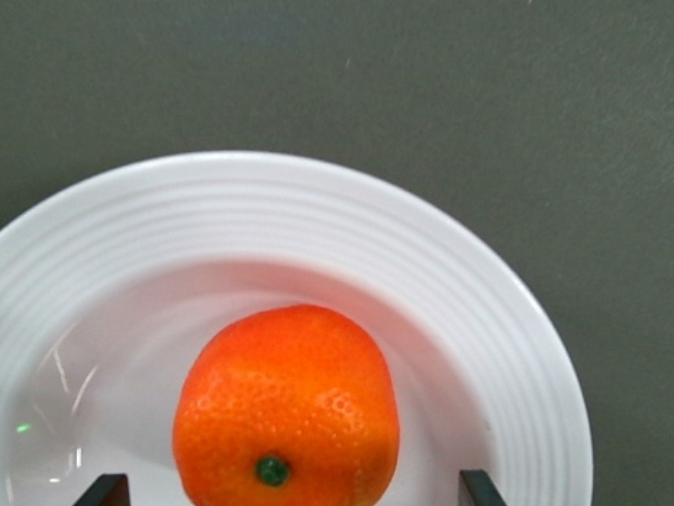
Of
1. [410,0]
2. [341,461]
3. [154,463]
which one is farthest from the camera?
[154,463]

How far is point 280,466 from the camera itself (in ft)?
0.464

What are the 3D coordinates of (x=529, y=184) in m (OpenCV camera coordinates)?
(0.064, -0.023, 0.190)

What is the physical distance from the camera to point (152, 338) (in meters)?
0.188

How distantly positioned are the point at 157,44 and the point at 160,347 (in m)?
0.099

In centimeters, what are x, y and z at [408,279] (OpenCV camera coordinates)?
(2.1, 0.8, 16.7)

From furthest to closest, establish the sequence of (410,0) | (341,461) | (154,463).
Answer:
(154,463) → (410,0) → (341,461)

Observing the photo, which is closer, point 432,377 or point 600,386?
point 432,377

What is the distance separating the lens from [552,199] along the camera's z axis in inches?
7.53

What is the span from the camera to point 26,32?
18.1 centimetres

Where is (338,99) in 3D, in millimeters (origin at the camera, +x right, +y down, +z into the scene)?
(0, -49, 186)

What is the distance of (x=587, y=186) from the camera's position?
191mm

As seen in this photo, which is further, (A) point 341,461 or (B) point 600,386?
(B) point 600,386

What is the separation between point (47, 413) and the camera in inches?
7.26

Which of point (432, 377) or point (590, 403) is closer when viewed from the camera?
point (432, 377)

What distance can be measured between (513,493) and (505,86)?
5.22 inches

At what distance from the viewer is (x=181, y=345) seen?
191mm

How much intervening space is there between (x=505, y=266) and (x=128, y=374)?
0.130 m

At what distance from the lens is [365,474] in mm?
147

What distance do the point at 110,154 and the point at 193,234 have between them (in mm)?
50

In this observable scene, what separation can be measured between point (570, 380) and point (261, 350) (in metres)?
0.094

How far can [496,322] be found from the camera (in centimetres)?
16.8

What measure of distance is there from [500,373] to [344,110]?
97 mm
